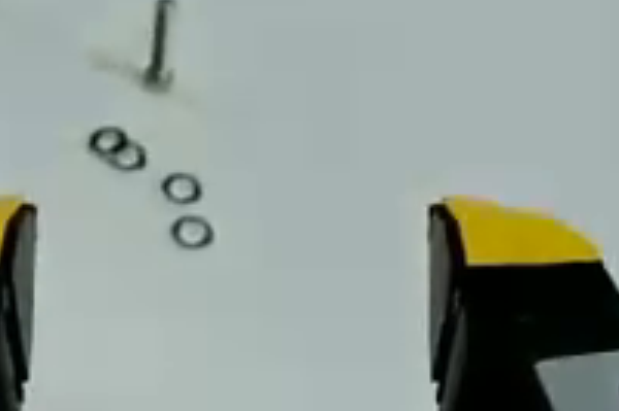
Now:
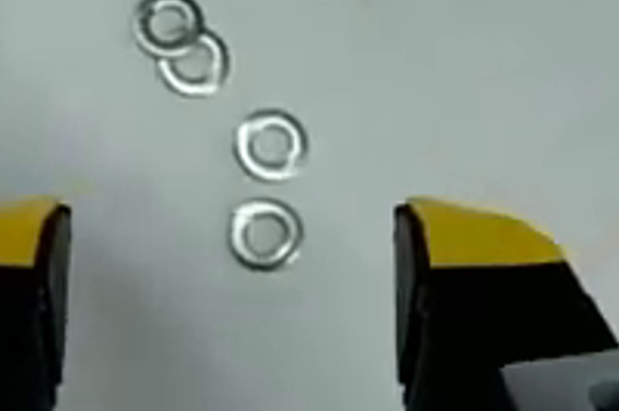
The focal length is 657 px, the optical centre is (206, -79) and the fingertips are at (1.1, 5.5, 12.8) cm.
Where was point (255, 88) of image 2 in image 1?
[164, 165]
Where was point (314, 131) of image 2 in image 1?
[208, 181]
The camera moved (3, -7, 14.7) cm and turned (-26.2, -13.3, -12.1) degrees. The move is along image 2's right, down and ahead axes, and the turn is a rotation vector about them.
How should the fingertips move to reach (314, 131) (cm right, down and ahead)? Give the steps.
Same point in image 1: (208, 181)
Lens distortion: large, but it mostly cancels out here
Without the rotation = (208, 181) rotated by (26.2, 13.3, 12.1) degrees = (338, -118)
Shift in y = -118 - 131 = -249 px
Pixels from centre = -118 - (-79) = -39 px
Depth = (focal length * move down - pixels from centre * move ahead) / shift = (657 * (-7) - (-39) * 14.7) / (-249) = (-4599 - (-573.3)) / (-249) = -4025.7 / (-249) = 16.2 cm
Right of the camera ≈ 2.8 cm
Down from the camera ≈ 5.4 cm
From the fingertips = (right, down, depth) - fingertips = (2.8, 5.4, 16.2) - (1.1, 5.5, 12.8) = (1.7, -0.1, 3.4) cm
Between the fingers? no
